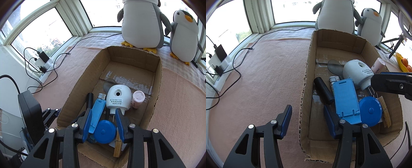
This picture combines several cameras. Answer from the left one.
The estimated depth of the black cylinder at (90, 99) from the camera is 8 in.
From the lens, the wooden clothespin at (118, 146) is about 5 in away.
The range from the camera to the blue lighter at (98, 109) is 7 in.
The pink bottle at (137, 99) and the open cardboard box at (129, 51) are 6 in apart.
